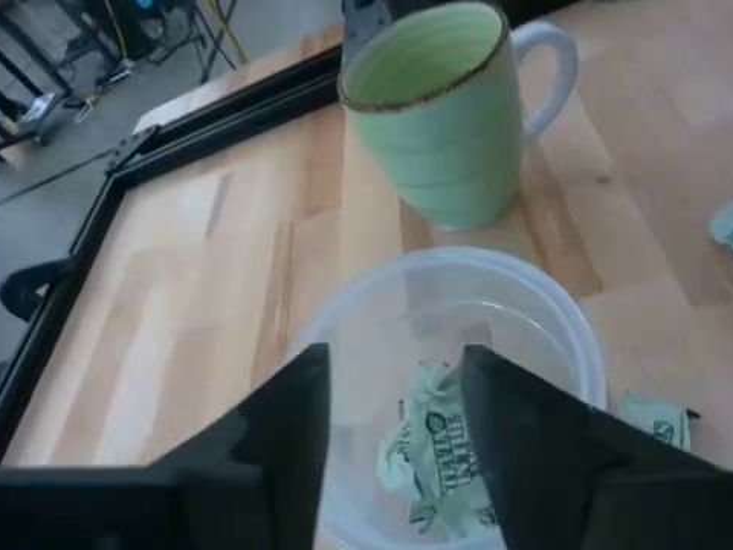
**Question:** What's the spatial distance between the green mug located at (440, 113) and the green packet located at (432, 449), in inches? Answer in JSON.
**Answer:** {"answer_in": 5.7}

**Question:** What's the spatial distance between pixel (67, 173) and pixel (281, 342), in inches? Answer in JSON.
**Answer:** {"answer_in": 120.6}

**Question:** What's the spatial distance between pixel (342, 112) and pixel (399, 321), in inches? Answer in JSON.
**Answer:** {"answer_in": 12.1}

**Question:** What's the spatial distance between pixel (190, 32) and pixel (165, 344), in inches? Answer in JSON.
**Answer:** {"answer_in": 146.3}

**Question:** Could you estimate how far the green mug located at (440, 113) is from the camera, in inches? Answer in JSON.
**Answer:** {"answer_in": 8.9}

